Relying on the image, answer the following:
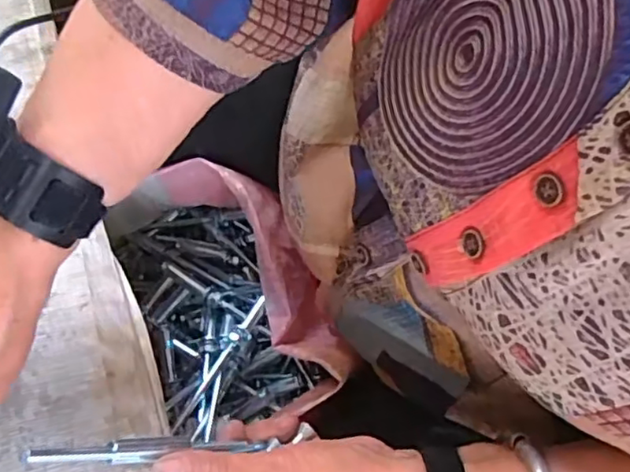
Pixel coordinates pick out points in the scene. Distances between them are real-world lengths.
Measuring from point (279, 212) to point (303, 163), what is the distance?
0.293 feet

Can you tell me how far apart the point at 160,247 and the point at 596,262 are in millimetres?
392

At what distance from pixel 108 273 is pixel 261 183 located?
0.15m

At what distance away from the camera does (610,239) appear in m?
0.22

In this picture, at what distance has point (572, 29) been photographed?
0.20 meters

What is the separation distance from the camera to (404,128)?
0.28 m

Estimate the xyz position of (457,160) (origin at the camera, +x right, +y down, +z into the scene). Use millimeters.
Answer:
(60, -32, 258)

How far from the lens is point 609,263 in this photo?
8.84 inches

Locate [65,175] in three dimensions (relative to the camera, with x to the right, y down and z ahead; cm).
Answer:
(-11.5, -2.8, 28.3)

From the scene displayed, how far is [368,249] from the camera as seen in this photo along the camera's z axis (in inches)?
14.19

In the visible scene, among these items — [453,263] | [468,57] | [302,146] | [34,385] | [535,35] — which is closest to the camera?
[535,35]

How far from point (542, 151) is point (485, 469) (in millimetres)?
167

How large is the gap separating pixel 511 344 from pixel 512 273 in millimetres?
39

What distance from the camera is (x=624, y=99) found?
0.654 feet

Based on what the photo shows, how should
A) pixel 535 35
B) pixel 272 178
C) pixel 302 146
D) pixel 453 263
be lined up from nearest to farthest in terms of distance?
pixel 535 35 → pixel 453 263 → pixel 302 146 → pixel 272 178

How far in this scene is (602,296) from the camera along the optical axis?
0.765 feet

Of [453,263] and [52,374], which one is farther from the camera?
[52,374]

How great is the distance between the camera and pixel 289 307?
18.71 inches

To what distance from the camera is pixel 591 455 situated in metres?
0.30

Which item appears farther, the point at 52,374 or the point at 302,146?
the point at 302,146

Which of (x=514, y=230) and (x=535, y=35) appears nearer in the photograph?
(x=535, y=35)

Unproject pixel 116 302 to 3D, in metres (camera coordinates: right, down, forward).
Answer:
(-0.125, 0.042, 0.386)

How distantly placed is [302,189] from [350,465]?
18.2 cm
